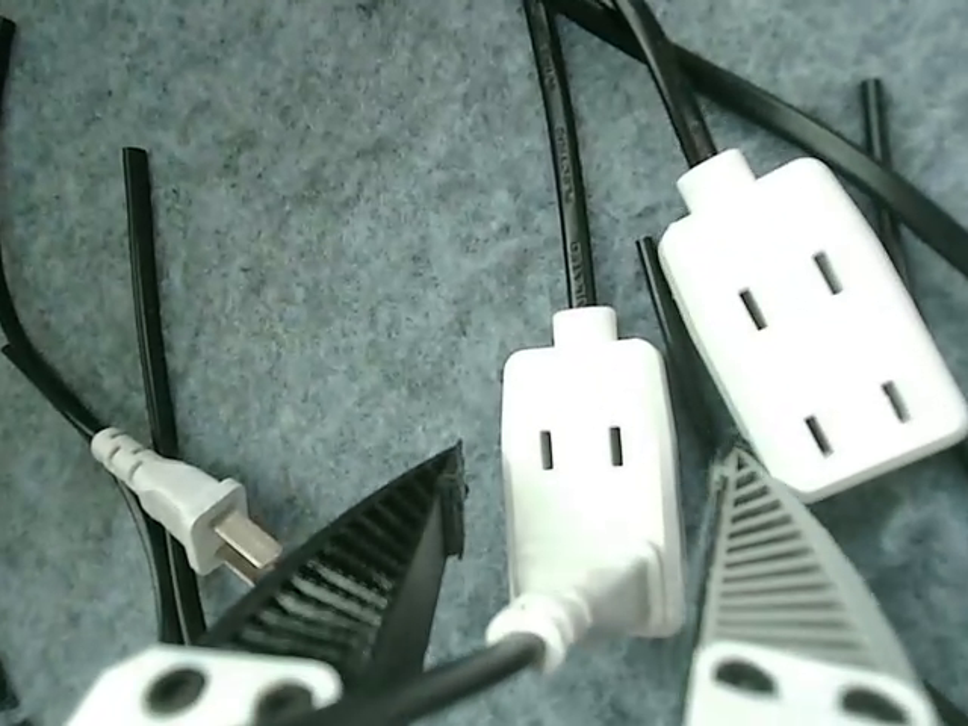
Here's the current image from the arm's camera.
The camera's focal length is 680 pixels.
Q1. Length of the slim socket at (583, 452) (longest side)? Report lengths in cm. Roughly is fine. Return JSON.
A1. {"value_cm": 5}

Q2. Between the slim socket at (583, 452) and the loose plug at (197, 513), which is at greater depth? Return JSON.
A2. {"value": "loose plug"}

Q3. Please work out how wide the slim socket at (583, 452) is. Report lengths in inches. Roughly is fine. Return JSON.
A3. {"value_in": 1}

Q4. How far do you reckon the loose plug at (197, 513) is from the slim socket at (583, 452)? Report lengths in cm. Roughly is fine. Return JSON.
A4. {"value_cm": 8}

